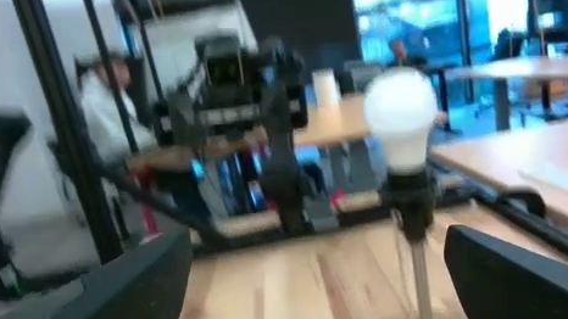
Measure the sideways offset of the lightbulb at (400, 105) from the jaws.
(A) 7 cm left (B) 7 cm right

B

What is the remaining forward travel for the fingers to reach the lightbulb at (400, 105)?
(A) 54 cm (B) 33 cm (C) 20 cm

C

